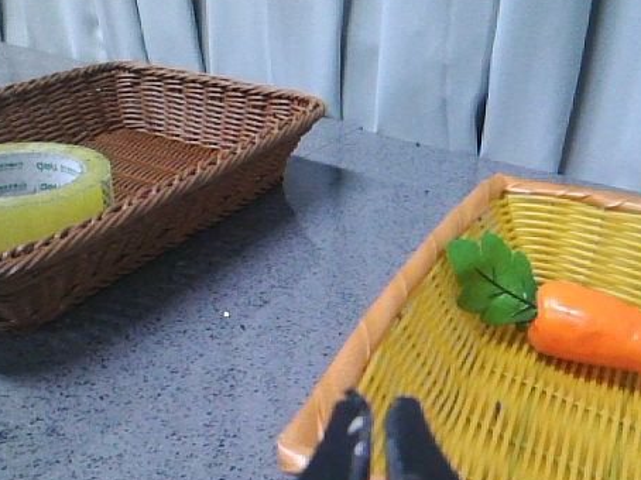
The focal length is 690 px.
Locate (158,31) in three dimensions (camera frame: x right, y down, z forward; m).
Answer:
(-0.187, -0.242, 0.833)

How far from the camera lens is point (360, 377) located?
272 millimetres

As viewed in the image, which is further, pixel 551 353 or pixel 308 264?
pixel 308 264

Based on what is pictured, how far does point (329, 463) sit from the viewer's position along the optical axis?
8.9 cm

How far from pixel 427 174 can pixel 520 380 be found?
0.997 ft

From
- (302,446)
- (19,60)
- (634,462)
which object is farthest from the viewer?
(19,60)

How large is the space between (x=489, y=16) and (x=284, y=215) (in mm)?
259

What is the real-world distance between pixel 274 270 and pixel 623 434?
0.24 metres

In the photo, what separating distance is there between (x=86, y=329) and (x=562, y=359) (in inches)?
10.32

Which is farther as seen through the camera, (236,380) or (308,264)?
(308,264)

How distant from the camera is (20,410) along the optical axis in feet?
1.12

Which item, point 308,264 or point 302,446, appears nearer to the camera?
point 302,446

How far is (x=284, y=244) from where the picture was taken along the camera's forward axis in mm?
495

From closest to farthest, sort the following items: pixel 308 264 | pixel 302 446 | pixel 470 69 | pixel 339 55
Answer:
pixel 302 446
pixel 308 264
pixel 470 69
pixel 339 55

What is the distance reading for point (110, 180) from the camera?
439mm

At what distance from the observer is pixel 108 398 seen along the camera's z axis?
348 mm

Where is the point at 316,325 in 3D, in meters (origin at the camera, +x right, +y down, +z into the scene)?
(-0.002, 0.050, 0.406)

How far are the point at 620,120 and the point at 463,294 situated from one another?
33.8cm

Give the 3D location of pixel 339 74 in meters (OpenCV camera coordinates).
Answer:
(0.021, -0.175, 0.735)

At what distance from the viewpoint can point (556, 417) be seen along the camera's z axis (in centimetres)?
32.8

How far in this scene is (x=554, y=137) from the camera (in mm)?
625

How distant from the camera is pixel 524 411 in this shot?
33.0cm
